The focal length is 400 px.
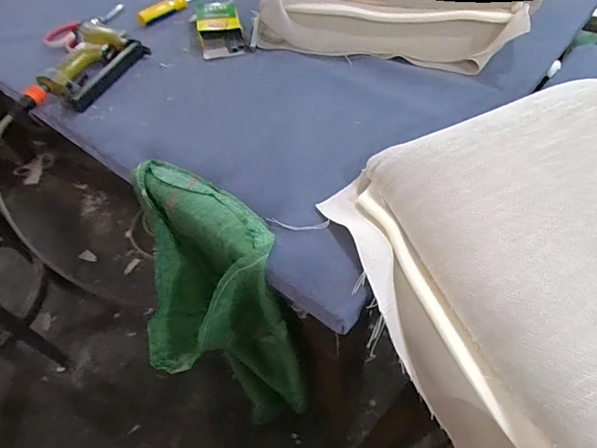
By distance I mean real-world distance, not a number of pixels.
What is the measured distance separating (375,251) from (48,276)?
3.715ft

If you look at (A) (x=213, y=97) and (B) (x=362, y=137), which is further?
(A) (x=213, y=97)

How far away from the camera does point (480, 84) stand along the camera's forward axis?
59.6cm

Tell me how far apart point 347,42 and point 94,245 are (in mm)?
1200

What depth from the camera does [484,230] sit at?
40.2 cm

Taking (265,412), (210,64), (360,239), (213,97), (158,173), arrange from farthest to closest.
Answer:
(265,412) → (210,64) → (213,97) → (158,173) → (360,239)

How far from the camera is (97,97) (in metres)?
0.669

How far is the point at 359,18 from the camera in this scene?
0.698 meters

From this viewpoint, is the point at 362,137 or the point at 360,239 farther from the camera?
the point at 362,137

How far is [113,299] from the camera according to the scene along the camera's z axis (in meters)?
1.373

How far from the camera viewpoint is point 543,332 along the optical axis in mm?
345

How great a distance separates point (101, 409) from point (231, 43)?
41.32 inches

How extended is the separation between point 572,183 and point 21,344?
1290 millimetres

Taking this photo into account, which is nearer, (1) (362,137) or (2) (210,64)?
(1) (362,137)

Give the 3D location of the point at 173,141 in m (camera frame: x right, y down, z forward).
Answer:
(-0.176, -0.118, 0.581)

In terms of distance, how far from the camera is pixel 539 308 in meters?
0.356

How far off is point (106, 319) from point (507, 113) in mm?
1318

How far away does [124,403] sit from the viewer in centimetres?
118.3

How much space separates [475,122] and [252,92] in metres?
0.332

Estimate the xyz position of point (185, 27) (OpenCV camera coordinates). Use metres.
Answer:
(-0.220, -0.384, 0.796)

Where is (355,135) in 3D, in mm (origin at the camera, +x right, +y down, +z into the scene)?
(81, -125, 561)

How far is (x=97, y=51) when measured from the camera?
0.700m

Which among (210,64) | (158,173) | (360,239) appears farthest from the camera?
(210,64)
